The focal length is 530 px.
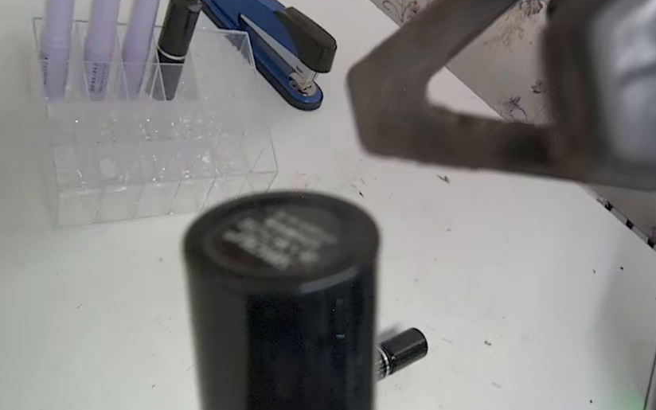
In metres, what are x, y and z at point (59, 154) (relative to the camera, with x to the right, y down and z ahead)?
(-0.181, -0.032, 0.348)

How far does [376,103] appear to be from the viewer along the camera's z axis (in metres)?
0.090

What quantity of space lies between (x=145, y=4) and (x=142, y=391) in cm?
21.1

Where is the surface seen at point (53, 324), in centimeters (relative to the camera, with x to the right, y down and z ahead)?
(-15.1, 6.1, 28.8)

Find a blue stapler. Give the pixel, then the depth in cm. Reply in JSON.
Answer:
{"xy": [267, 47], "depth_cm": 49.0}

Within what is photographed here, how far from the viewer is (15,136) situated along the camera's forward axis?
0.342 metres

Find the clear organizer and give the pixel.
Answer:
[156,177]

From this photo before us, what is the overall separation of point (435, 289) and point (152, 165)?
9.25 inches

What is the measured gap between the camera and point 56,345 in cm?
28.2

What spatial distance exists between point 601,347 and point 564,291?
51 millimetres

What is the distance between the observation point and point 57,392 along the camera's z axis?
270mm

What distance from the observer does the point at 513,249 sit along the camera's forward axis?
0.505 meters

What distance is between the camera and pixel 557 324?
0.474 meters

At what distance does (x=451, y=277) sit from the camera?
448mm

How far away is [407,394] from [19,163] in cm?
29.0

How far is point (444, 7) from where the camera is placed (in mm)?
94
